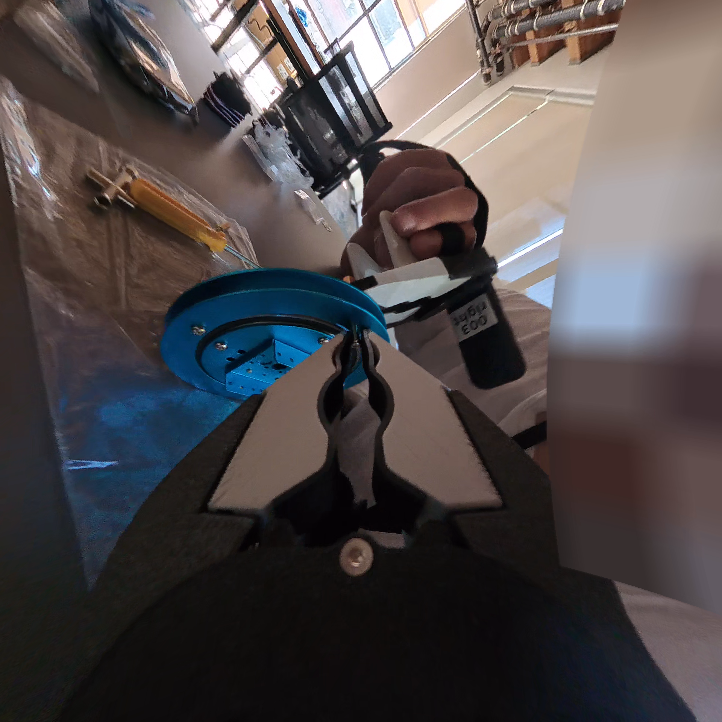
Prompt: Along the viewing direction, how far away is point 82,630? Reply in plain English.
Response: It's about 10.5 cm away.

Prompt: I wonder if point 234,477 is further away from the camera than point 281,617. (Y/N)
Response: Y

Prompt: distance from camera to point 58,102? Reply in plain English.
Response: 19.0 cm, roughly.

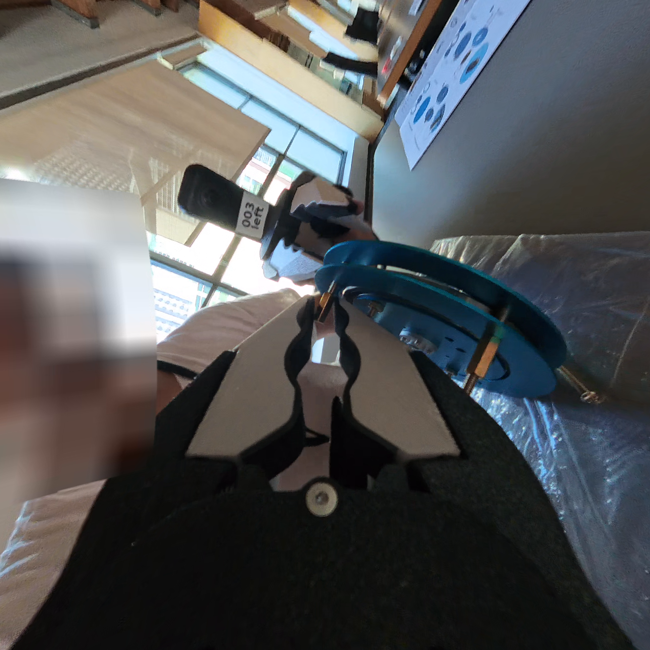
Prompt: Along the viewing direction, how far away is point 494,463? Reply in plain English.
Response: It's about 6.1 cm away.

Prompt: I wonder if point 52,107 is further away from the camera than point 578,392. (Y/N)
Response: Y

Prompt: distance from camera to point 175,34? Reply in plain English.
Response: 329.9 cm, roughly.

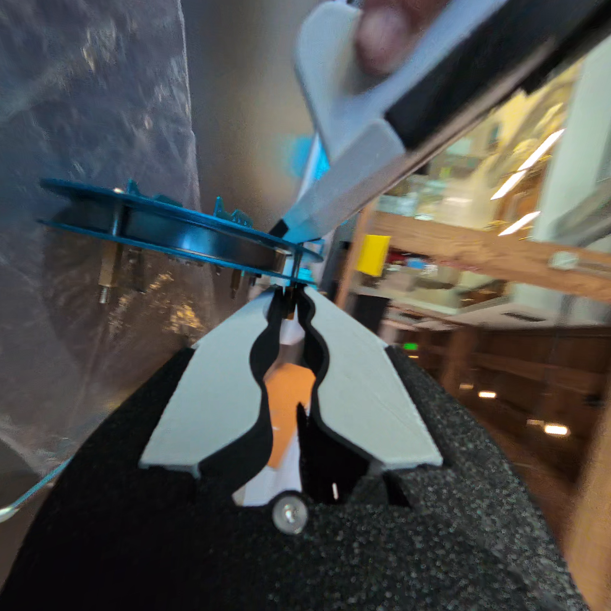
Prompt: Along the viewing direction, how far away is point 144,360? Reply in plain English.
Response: It's about 21.9 cm away.

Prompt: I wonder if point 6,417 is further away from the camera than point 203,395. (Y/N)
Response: Y

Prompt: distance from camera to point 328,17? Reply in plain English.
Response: 10.3 cm, roughly.

